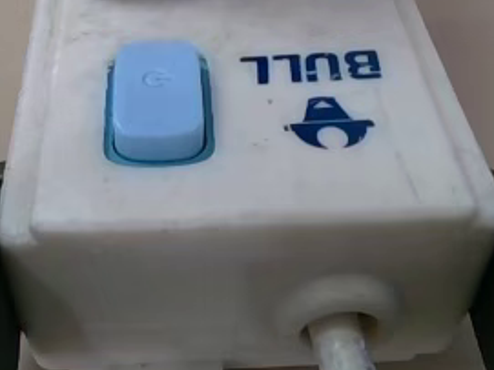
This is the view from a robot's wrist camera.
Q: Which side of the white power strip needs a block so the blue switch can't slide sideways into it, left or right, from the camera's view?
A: left
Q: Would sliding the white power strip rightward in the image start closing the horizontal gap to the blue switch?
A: no
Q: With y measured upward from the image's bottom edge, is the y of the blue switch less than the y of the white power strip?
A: no
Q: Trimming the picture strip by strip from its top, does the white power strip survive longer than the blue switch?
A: yes
